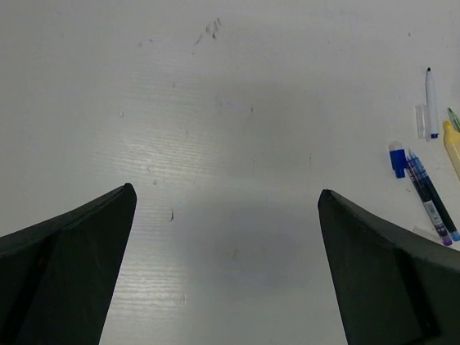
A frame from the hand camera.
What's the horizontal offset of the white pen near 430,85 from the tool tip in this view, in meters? 0.242 meters to the right
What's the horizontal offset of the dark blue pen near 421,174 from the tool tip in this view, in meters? 0.222 meters to the right
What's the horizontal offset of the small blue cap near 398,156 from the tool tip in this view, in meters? 0.193 meters to the right
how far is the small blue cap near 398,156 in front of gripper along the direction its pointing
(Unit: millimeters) 163 millimeters
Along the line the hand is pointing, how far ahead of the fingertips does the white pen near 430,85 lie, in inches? 9.6 inches
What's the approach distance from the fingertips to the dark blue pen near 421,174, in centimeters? 14.7 centimeters
